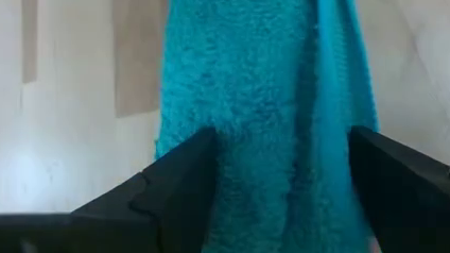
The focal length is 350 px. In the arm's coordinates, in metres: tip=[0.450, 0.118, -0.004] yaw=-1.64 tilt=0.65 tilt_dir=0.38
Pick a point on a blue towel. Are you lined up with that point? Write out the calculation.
Blue towel: pixel (266, 74)
Going straight down, the gripper lands at: (282, 138)
Error right in the image ≈ -0.004 m
Error up in the image ≈ 0.020 m
Image right, in the arm's axes = (cos(yaw), sin(yaw)) = (cos(-1.64), sin(-1.64)) = (-0.069, -0.998)
Image up, in the arm's axes = (-sin(yaw), cos(yaw)) = (0.998, -0.069)
Move = error right × image right + error up × image up = -0.004 × (-0.069, -0.998) + 0.020 × (0.998, -0.069) = (0.020, 0.003) m
New position = tip + move = (0.450, 0.118) + (0.020, 0.003) = (0.470, 0.121) m
Length of the move = √(0.020² + 0.003²) = 0.02022 m
Lined up (within 0.02 m)? 0.02022 ≥ 0.02, so no
